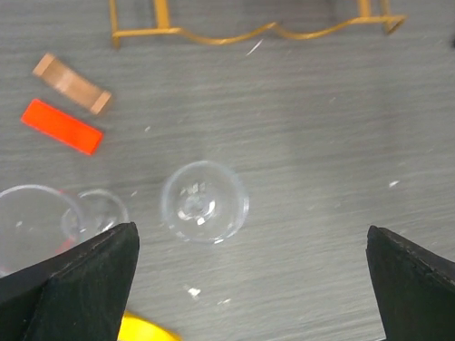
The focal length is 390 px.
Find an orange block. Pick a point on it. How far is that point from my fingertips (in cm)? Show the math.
Where the fingertips would meet: at (249, 233), depth ≈ 14.9 cm
Orange block: at (43, 116), depth ≈ 40.1 cm
Forward = object depth - fingertip depth = 40.1 - 14.9 = 25.2 cm
Right of the fingertips ≈ -21.9 cm
Down from the fingertips ≈ -8.9 cm
Total distance = √(forward² + right² + down²) = √(25.2² + (-21.9)² + (-8.9)²) = 34.6 cm
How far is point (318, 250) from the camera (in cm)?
47.2
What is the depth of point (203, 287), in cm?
44.0
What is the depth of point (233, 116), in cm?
45.8
